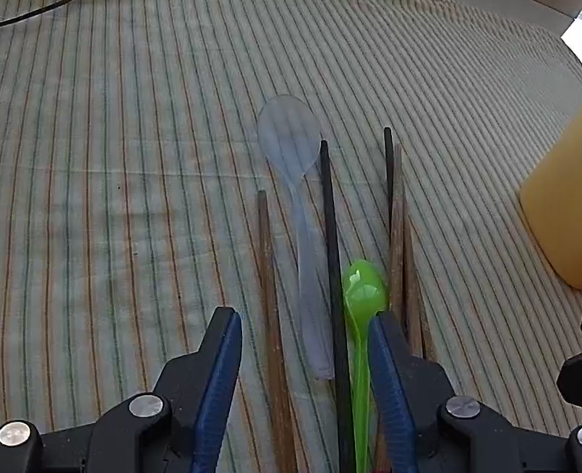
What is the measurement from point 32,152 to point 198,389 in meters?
0.167

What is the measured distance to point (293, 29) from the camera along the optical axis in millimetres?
308

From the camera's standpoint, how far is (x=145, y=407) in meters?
0.079

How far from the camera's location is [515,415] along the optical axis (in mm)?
194

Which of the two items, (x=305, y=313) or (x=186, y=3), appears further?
(x=186, y=3)

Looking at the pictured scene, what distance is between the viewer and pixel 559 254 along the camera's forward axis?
248 millimetres

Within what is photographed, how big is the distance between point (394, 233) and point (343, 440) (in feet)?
0.341

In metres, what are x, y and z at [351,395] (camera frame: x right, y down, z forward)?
(0.024, 0.066, 0.175)

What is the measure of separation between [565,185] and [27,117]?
311 millimetres

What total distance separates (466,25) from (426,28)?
0.077m

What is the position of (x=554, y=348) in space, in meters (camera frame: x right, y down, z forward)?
(0.154, 0.068, 0.223)

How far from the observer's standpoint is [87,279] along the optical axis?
17.0 cm

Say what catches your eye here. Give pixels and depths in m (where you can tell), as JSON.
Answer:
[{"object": "brown chopstick", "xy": [276, 332], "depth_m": 0.183}, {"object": "black chopstick", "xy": [334, 260], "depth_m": 0.208}, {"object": "green spoon", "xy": [363, 296], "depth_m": 0.197}, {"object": "striped cloth", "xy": [48, 223], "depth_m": 0.175}, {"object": "clear spoon", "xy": [291, 129]}]

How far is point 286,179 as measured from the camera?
0.229m

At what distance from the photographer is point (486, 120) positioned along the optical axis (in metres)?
0.322

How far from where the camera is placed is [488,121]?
0.323 metres

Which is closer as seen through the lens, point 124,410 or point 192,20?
point 124,410

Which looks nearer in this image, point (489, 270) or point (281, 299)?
point (281, 299)
